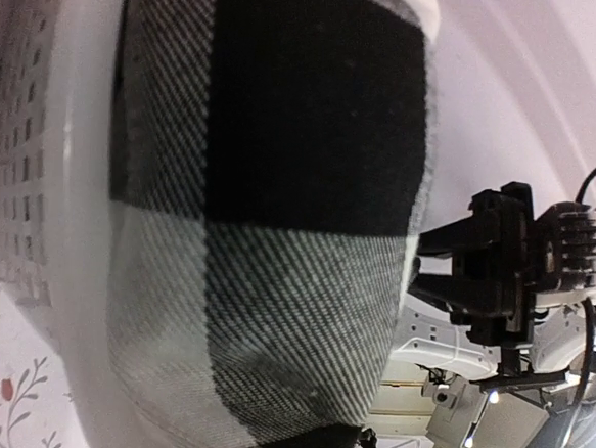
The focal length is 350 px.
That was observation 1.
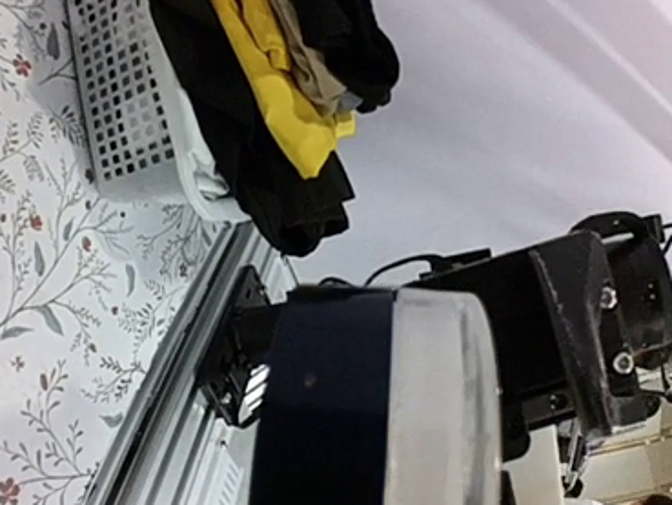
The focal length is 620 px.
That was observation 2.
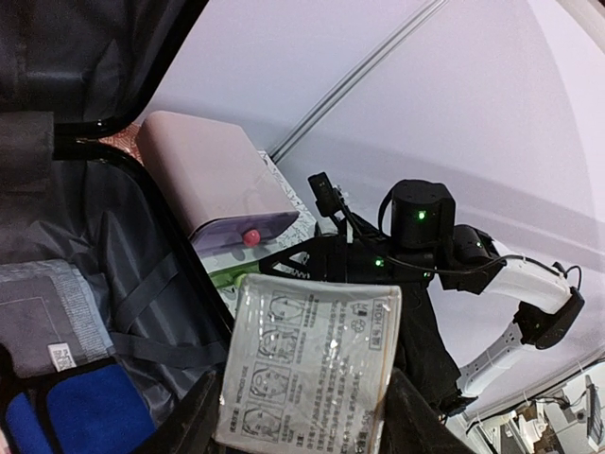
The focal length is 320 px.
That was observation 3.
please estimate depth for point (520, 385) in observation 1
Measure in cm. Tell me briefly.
35.9 cm or so.
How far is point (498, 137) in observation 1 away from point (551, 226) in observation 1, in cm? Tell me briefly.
Close to 38.7 cm.
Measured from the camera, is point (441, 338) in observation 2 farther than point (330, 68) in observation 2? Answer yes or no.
no
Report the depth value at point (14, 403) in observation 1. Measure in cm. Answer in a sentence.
I'd say 10.7 cm.
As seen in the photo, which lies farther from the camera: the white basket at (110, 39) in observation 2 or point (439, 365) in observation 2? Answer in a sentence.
The white basket at (110, 39) in observation 2 sits farther back.
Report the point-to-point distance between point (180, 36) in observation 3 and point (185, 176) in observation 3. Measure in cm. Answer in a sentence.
The distance is about 16.4 cm.
